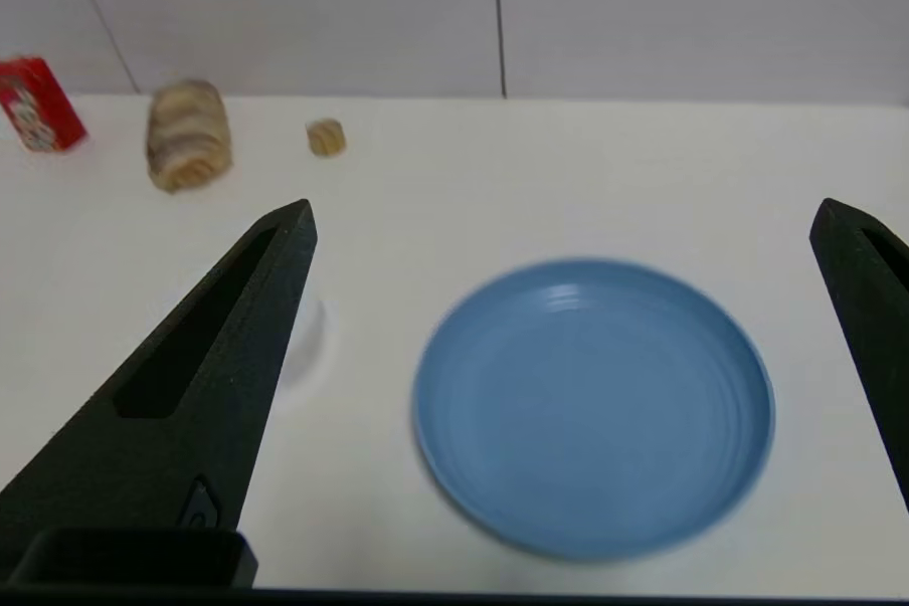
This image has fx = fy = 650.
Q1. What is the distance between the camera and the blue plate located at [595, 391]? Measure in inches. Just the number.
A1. 15.6

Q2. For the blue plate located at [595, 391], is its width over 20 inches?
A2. no

